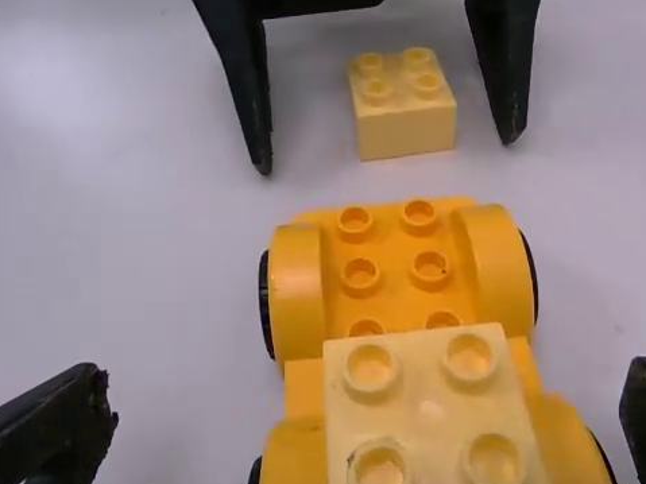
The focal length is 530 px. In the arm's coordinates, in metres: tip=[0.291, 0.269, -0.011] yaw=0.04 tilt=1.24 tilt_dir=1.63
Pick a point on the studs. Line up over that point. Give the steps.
Studs: at (492, 460)
Spot straight below the gripper: (365, 391)
Error right in the image ≈ 0.019 m
Error up in the image ≈ -0.015 m
Image right, in the arm's axes = (cos(yaw), sin(yaw)) = (cos(0.04), sin(0.04)) = (0.999, 0.040)
Image up, in the arm's axes = (-sin(yaw), cos(yaw)) = (-0.040, 0.999)
Move = error right × image right + error up × image up = 0.019 × (0.999, 0.040) + (-0.015) × (-0.040, 0.999) = (0.020, -0.014) m
Goal = tip + move = (0.291, 0.269) + (0.020, -0.014) = (0.311, 0.255) m
Length of the move = √(0.020² + (-0.014)²) = 0.024 m
Lined up already (within 0.02 m)? 0.024 ≥ 0.02, so no
